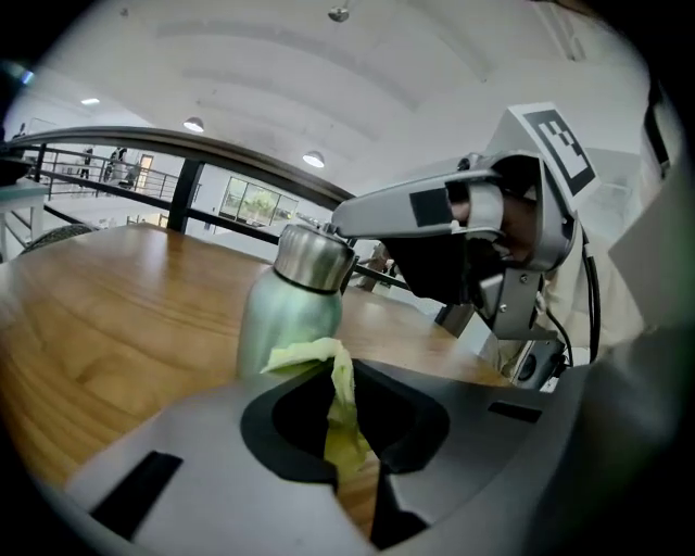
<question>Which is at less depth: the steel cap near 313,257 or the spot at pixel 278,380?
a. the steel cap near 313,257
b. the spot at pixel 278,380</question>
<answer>b</answer>
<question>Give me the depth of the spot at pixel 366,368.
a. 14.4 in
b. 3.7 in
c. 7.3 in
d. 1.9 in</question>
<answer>b</answer>
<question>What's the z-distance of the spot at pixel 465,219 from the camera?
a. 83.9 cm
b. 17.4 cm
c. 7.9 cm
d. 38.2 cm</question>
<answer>c</answer>
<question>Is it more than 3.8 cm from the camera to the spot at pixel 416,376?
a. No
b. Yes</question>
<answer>b</answer>
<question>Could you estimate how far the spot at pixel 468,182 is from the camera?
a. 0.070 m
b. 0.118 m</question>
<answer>a</answer>
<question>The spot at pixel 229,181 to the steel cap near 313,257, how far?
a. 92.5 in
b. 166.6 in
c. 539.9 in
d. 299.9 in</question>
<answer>d</answer>
